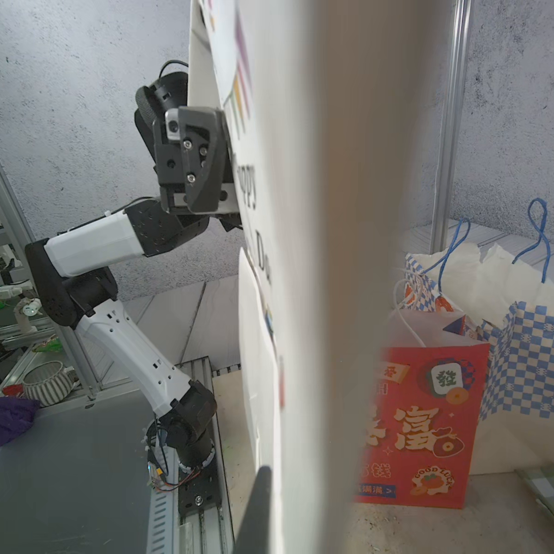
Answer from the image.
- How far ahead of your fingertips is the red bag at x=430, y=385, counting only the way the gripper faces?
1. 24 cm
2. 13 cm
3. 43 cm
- 1
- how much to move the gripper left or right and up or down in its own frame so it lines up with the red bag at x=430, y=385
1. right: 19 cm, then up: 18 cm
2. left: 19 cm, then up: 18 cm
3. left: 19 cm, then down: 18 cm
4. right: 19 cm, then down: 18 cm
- 4
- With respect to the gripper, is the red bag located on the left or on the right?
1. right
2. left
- 1
